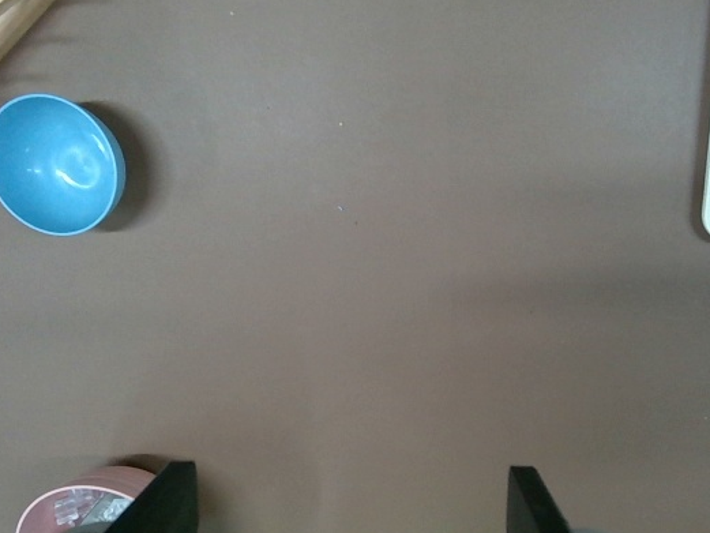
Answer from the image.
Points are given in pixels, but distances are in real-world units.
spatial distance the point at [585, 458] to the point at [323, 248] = 39.5 cm.
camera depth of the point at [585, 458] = 60.0 cm.
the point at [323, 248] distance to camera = 58.0 cm.
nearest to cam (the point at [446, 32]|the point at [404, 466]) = The point at [446, 32].
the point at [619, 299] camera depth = 55.5 cm.
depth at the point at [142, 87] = 56.5 cm.
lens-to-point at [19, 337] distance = 64.4 cm.
